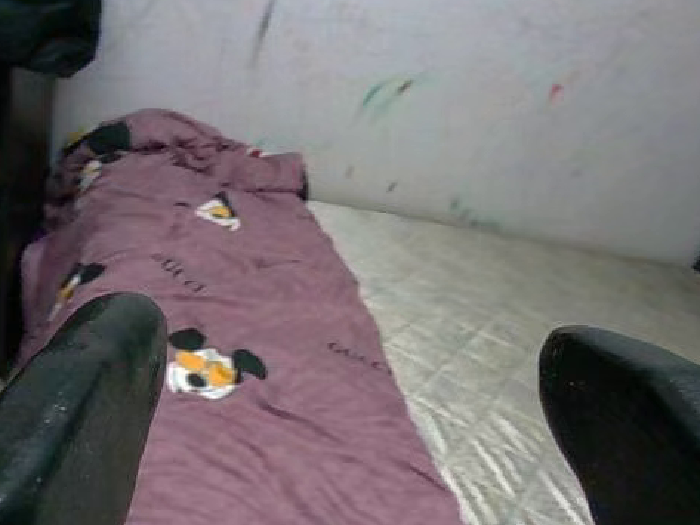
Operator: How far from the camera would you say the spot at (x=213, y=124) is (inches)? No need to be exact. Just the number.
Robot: 55
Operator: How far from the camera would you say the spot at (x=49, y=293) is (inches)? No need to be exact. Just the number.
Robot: 39
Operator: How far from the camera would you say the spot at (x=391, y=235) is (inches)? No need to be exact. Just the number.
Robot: 57
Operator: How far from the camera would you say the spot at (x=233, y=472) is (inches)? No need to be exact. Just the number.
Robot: 24
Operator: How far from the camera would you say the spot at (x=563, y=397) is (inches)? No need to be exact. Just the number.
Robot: 4
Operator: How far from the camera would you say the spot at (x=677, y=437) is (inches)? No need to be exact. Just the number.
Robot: 3
